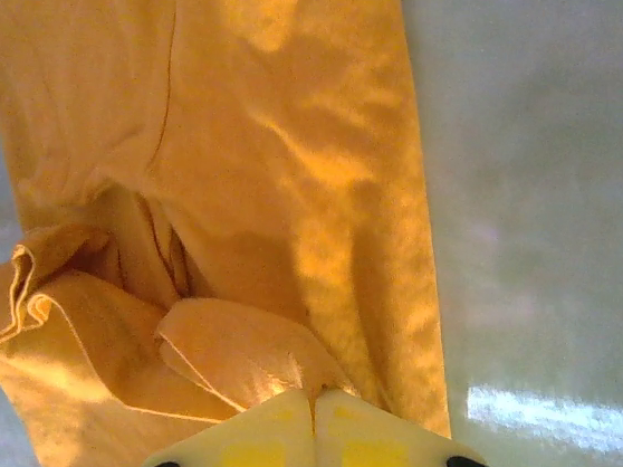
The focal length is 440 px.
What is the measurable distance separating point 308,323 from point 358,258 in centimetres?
2.9

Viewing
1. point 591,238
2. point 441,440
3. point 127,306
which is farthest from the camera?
point 127,306

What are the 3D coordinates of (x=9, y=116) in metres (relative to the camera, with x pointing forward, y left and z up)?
(0.202, 0.143, 0.055)

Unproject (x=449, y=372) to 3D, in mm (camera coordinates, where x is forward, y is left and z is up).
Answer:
(145, -46, -47)

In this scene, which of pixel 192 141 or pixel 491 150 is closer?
pixel 491 150

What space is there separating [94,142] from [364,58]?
11.9 cm

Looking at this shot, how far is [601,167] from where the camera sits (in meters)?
0.111

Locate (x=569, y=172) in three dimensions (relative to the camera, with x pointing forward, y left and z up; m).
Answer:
(0.114, -0.068, 0.016)

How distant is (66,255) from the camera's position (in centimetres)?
17.4

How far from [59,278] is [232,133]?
9.3 cm

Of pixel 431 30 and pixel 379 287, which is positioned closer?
pixel 431 30

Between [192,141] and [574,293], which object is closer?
[574,293]

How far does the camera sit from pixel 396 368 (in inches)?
5.70

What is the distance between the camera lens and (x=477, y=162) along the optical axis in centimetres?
12.4

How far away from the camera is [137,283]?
0.187 meters

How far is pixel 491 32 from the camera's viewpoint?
114 millimetres

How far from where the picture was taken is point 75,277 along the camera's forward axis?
0.174 meters

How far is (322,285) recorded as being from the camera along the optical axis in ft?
0.485

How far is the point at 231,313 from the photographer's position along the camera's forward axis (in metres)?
0.153

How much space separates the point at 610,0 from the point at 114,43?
0.159 meters

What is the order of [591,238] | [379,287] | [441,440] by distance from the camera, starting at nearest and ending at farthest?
[441,440]
[591,238]
[379,287]

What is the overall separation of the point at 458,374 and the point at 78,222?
0.558 feet

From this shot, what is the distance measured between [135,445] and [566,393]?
0.588ft
